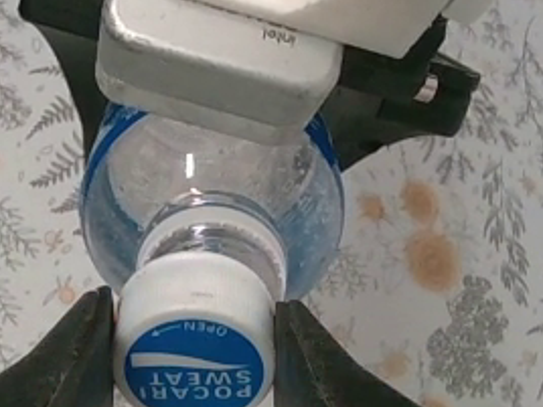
the blue-label bottle near (213, 203) camera range:
15.9 centimeters
larger camera distance the surface at (189, 195) or the cap near (199, 357):
The surface at (189, 195)
estimated 3D distance, the cap near (199, 357) to the blue-label bottle near (213, 203):
3.5 centimeters
